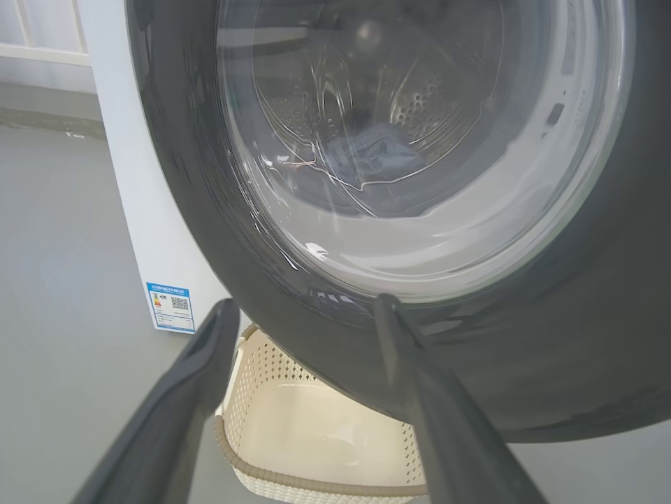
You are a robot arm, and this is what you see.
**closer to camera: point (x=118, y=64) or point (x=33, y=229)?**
point (x=118, y=64)

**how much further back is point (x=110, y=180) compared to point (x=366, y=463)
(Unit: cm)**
35cm

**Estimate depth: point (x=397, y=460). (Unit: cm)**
49cm

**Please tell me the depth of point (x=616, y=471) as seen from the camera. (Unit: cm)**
52cm

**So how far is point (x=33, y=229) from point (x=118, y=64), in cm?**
58cm

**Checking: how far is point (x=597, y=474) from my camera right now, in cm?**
51cm

